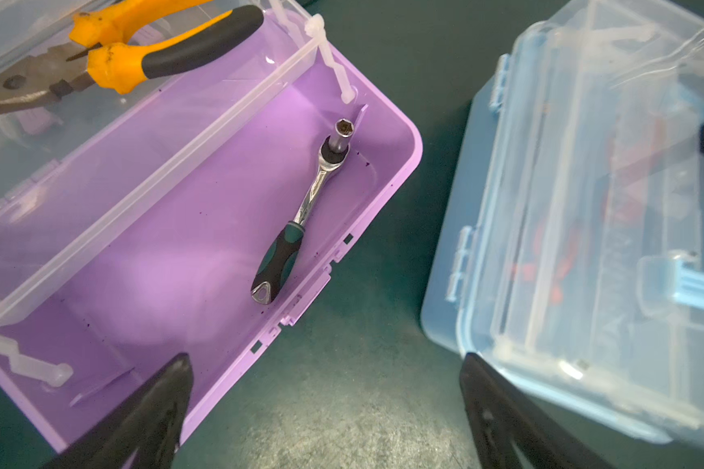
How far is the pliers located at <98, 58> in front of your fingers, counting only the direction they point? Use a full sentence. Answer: Projected onto the approach axis, the distance from the fingertips to the pliers located at <98, 58> comes to 11.1 centimeters.
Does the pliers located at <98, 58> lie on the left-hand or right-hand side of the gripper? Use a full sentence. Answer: With respect to the fingers, the pliers located at <98, 58> is located on the left.
